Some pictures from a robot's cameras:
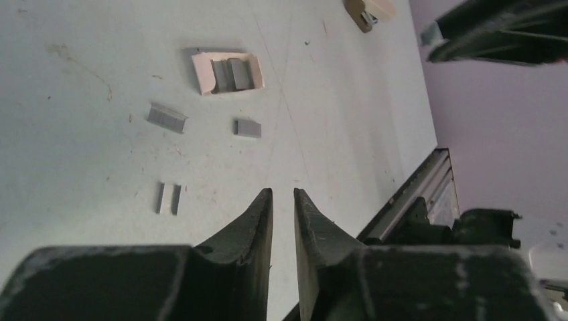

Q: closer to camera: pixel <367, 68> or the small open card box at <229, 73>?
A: small open card box at <229, 73>
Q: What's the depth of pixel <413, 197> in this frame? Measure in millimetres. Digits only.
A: 514
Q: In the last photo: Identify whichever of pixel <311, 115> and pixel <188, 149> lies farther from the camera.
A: pixel <311, 115>
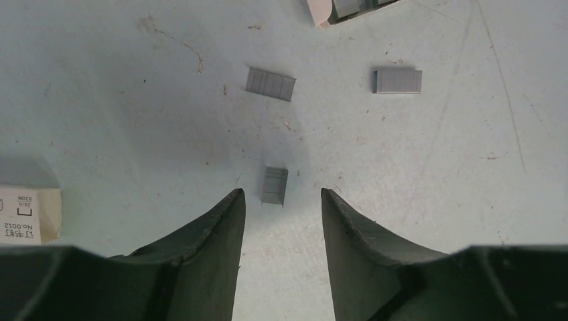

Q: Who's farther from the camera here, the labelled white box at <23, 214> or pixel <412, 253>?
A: labelled white box at <23, 214>
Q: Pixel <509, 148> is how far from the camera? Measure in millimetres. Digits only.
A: 179
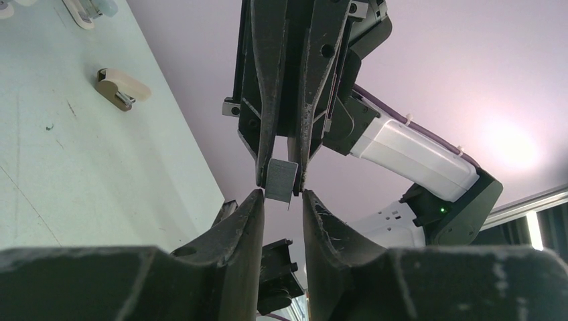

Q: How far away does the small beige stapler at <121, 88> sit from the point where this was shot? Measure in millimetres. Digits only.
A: 394
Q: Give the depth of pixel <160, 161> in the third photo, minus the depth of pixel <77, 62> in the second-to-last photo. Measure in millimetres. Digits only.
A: 324
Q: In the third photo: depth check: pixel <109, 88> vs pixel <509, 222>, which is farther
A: pixel <509, 222>
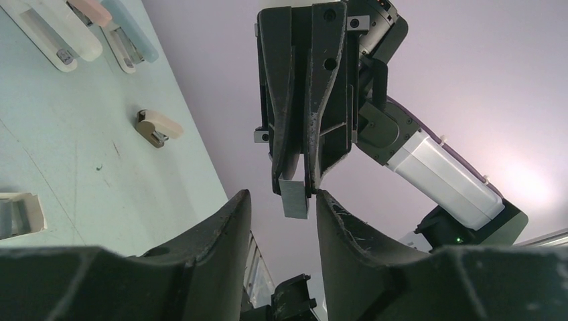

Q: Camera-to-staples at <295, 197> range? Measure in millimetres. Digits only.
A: 141
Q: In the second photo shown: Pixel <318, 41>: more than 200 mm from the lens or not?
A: no
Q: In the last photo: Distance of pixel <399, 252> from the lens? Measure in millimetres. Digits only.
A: 70
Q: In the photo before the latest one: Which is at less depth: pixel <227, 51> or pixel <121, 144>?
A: pixel <121, 144>
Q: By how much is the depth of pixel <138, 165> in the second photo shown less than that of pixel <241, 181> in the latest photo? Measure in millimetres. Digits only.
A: 586
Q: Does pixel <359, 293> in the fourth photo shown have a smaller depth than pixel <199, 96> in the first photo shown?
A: yes
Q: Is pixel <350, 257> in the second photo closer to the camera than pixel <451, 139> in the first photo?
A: yes
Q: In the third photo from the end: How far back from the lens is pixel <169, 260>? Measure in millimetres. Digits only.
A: 60
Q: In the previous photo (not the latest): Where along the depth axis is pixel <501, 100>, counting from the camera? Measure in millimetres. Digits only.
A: 661
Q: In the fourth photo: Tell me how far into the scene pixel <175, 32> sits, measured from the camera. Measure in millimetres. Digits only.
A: 681
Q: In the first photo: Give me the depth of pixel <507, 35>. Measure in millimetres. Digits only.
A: 174
